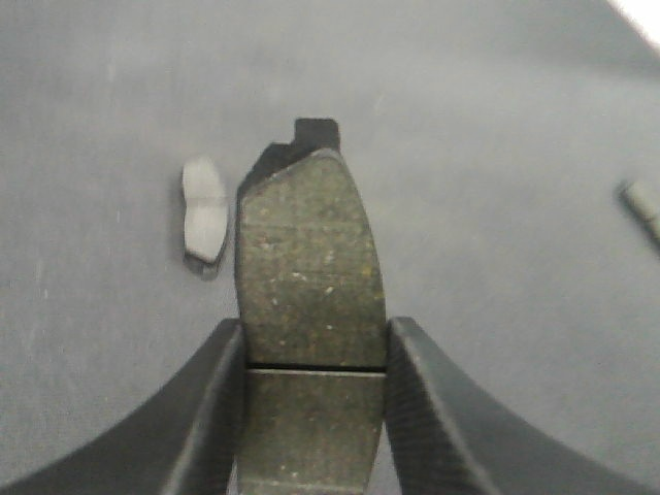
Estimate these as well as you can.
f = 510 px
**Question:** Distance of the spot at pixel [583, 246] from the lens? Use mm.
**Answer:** 516 mm.

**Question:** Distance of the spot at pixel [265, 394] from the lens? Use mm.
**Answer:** 118 mm.

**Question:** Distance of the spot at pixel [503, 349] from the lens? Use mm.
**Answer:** 416 mm.

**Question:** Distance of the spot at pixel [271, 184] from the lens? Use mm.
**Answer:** 120 mm.

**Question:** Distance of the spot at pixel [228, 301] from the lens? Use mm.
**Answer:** 375 mm.

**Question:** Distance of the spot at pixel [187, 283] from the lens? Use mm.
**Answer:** 374 mm.

